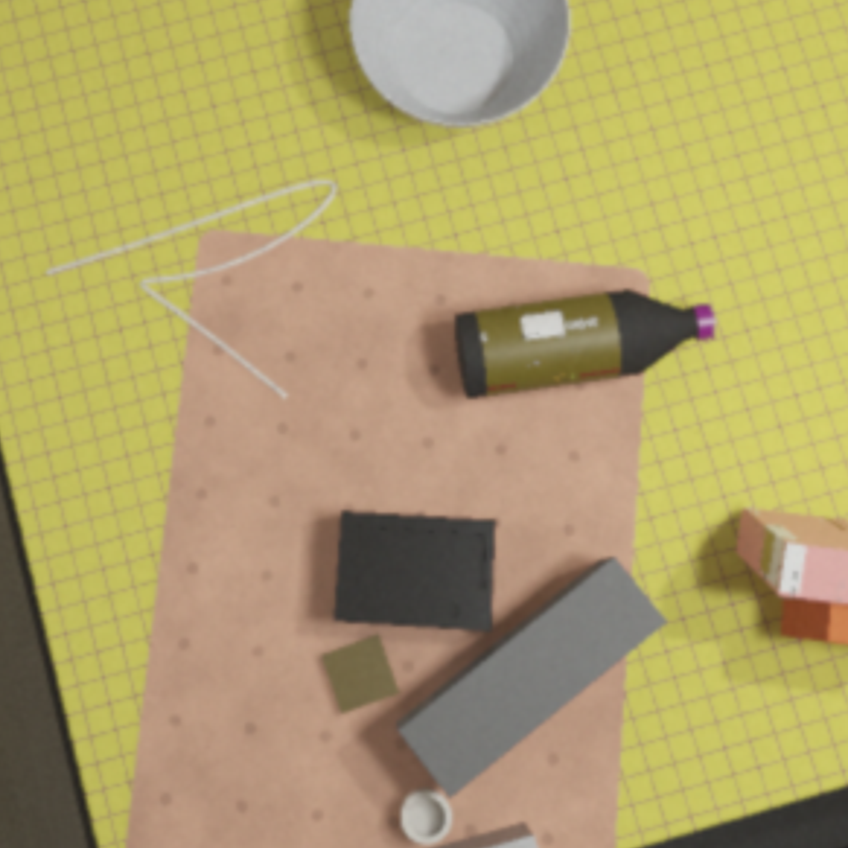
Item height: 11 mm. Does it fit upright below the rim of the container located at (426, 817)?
Yes.

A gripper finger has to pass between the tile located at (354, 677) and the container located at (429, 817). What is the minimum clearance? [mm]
~73 mm.

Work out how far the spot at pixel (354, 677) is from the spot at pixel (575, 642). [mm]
~179 mm.

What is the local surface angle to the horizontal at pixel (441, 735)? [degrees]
~0°.

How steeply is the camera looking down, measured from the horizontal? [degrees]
~83°.

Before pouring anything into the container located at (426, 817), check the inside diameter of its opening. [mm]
~30 mm.

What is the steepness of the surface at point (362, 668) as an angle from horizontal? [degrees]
~0°.

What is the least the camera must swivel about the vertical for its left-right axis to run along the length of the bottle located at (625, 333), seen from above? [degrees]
~9°.

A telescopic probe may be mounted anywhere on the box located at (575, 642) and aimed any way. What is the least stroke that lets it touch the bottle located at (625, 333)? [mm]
~137 mm.

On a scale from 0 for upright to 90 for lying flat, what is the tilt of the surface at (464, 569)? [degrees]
~90°.

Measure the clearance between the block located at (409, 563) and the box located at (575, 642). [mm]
~11 mm.

